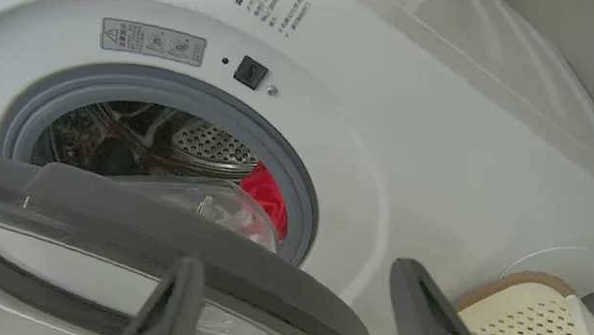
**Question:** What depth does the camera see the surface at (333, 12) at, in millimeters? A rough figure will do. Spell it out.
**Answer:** three hundred fifty-two millimetres

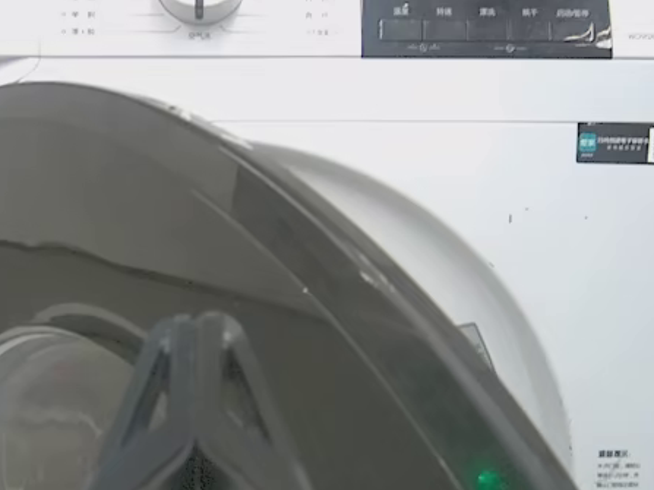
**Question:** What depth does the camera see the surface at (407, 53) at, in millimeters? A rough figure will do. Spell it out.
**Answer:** four hundred forty-two millimetres

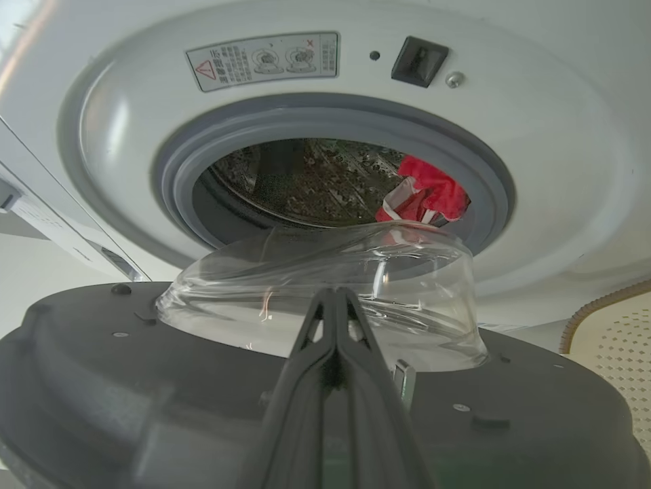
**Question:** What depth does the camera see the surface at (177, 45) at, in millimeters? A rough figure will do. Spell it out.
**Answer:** one hundred seventy-nine millimetres

